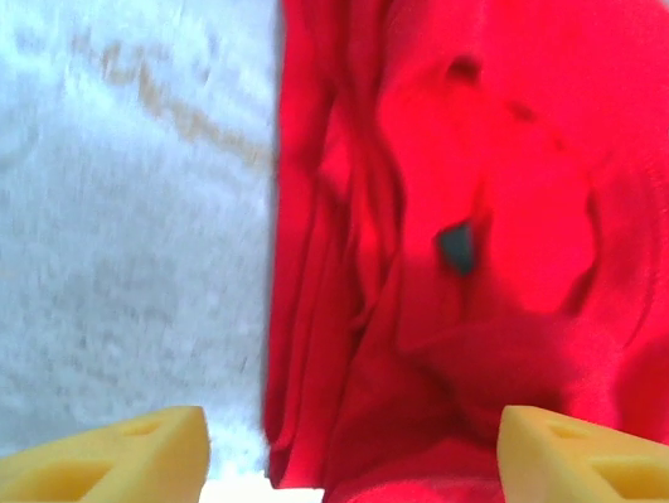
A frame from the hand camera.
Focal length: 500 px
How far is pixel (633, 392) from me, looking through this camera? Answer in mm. 189
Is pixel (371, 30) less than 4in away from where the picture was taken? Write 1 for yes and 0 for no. 0
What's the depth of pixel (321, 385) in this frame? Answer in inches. 6.3
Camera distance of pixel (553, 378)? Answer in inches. 5.3
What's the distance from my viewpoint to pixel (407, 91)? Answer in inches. 6.0
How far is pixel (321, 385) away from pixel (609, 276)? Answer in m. 0.116
